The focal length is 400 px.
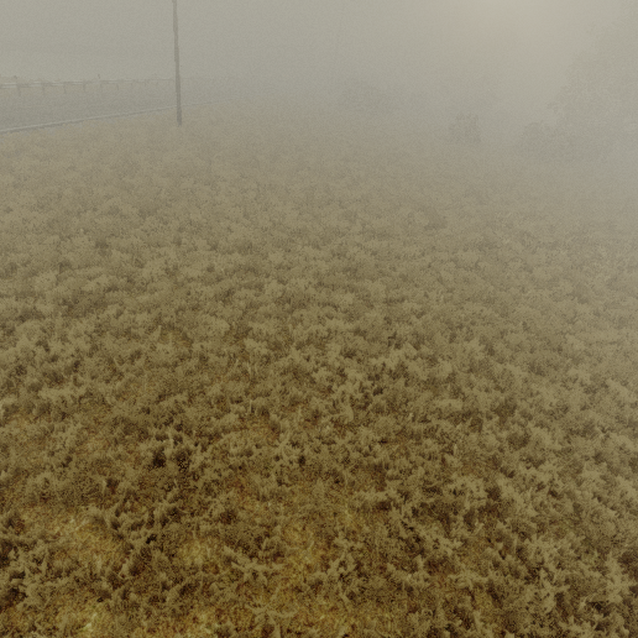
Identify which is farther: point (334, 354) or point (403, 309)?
point (403, 309)

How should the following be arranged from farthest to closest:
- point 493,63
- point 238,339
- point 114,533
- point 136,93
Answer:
point 493,63
point 136,93
point 238,339
point 114,533

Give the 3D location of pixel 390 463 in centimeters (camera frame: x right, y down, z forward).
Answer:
(122, 245, 688)

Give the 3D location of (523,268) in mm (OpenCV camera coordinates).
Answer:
(7826, -1944, 14971)

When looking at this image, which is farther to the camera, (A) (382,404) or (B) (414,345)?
(B) (414,345)

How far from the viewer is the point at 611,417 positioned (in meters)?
8.42

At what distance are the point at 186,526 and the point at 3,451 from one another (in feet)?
11.2

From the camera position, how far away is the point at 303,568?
5.65 meters

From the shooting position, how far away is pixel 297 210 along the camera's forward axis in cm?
1611

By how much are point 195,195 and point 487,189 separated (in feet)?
54.8

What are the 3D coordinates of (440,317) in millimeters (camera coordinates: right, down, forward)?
(3310, -74, 10709)

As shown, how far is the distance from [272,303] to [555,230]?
14670mm

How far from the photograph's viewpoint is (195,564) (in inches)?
209

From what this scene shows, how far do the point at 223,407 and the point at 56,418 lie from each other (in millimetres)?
2809

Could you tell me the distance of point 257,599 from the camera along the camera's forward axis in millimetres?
5285

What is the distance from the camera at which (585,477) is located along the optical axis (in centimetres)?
723

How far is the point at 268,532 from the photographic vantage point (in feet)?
19.6

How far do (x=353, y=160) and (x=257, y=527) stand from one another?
23.5 meters

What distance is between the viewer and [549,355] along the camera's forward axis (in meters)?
9.64

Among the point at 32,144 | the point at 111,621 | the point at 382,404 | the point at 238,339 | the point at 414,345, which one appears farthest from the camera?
the point at 32,144

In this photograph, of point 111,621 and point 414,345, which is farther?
point 414,345

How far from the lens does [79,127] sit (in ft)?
75.7

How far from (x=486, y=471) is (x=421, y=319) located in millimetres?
4349
